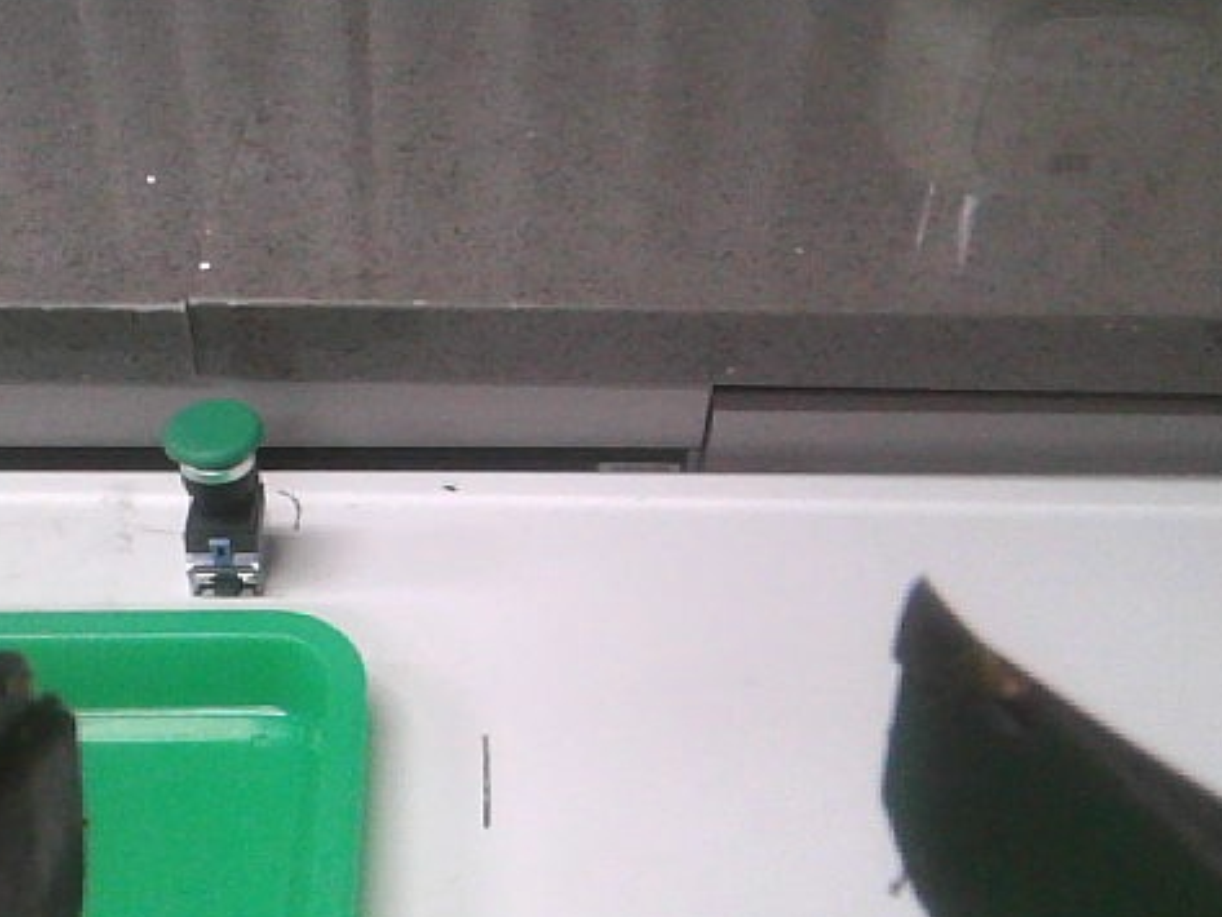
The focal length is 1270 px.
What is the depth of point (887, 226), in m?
0.584
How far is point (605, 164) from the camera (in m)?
0.635
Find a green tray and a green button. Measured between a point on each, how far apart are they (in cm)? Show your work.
Green tray: pixel (223, 714), depth ≈ 47.1 cm
Green button: pixel (210, 435), depth ≈ 48.9 cm
Difference across the image ≈ 10.3 cm
Depth difference = 48.9 - 47.1 = 1.8 cm
Distance = sqrt(difference across the image^2 + depth difference^2) = sqrt(10.3^2 + 1.8^2) = 10.5 cm
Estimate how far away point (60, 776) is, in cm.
11.5
